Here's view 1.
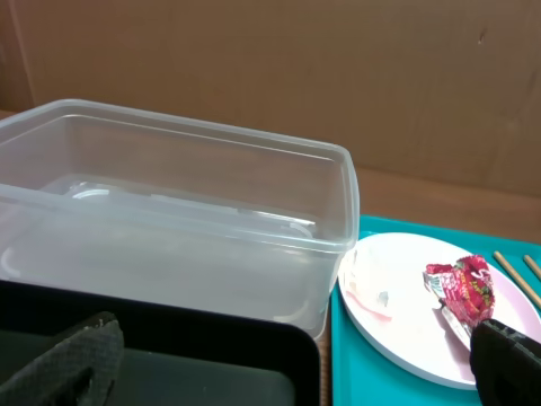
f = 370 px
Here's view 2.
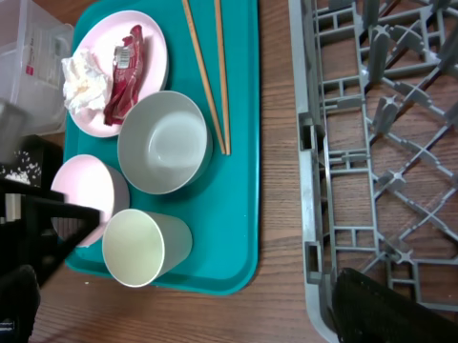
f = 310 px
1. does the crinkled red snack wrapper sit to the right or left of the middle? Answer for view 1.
right
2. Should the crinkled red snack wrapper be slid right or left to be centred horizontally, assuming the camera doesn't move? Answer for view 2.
right
